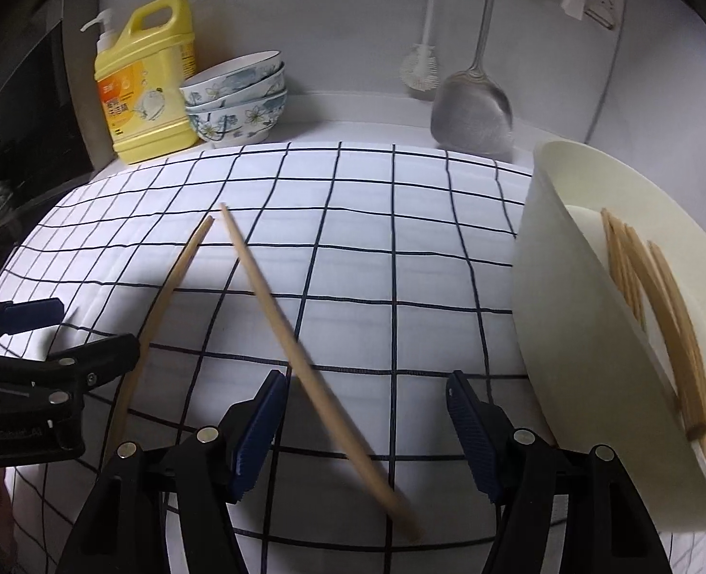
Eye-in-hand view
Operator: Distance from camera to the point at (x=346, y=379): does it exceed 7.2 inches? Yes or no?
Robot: No.
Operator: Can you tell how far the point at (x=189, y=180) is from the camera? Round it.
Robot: 9 inches.
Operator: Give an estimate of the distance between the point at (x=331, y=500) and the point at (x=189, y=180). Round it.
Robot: approx 11 inches
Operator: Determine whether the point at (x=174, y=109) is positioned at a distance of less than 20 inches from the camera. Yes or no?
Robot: Yes.
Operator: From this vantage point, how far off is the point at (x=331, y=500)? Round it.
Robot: About 4 inches.
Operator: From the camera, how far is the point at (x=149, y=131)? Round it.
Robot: 10 inches from the camera.
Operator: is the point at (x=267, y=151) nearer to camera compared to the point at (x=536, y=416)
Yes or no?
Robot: No.
